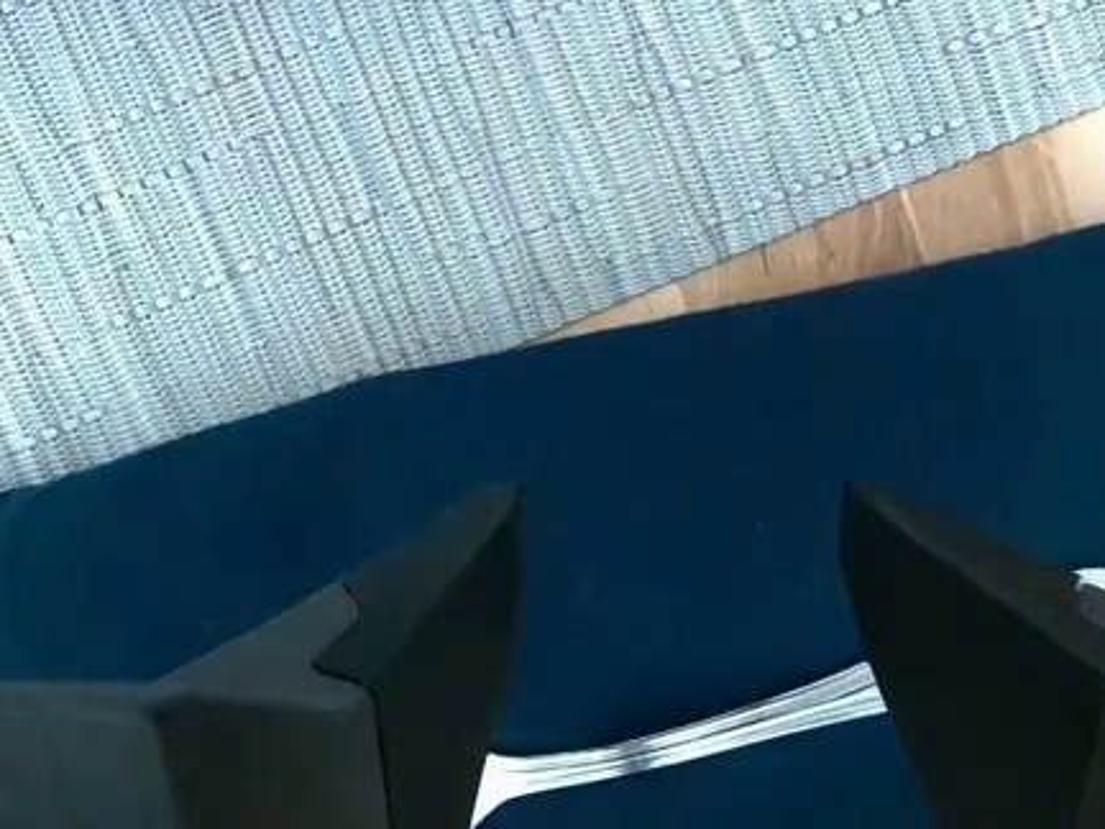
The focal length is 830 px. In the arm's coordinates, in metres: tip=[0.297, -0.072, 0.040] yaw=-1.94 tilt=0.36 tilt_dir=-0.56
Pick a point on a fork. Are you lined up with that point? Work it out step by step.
Fork: at (817, 715)
Where the gripper would land: (660, 486)
Gap right in the image ≈ 0.030 m
Gap up in the image ≈ -0.043 m
Image right, in the arm's axes = (cos(yaw), sin(yaw)) = (cos(-1.94), sin(-1.94)) = (-0.361, -0.933)
Image up, in the arm's axes = (-sin(yaw), cos(yaw)) = (0.933, -0.361)
Move = gap right · image right + gap up · image up = 0.030 · (-0.361, -0.933) + (-0.043) · (0.933, -0.361) = (-0.051, -0.012) m
Goal = tip + move = (0.297, -0.072) + (-0.051, -0.012) = (0.246, -0.084) m
Distance to move = √((-0.051)² + (-0.012)²) = 0.052 m
Lined up (within 0.02 m)? 0.052 ≥ 0.02, so no
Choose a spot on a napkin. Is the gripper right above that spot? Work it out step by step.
Napkin: at (817, 443)
Where the gripper would land: (660, 486)
Gap right in the image ≈ 0.028 m
Gap up in the image ≈ 0.007 m
Image right, in the arm's axes = (cos(yaw), sin(yaw)) = (cos(-1.94), sin(-1.94)) = (-0.361, -0.933)
Image up, in the arm's axes = (-sin(yaw), cos(yaw)) = (0.933, -0.361)
Move = gap right · image right + gap up · image up = 0.028 · (-0.361, -0.933) + 0.007 · (0.933, -0.361) = (-0.004, -0.029) m
Goal = tip + move = (0.297, -0.072) + (-0.004, -0.029) = (0.293, -0.101) m
Distance to move = √((-0.004)² + (-0.029)²) = 0.029 m
Lined up (within 0.02 m)? 0.029 ≥ 0.02, so no
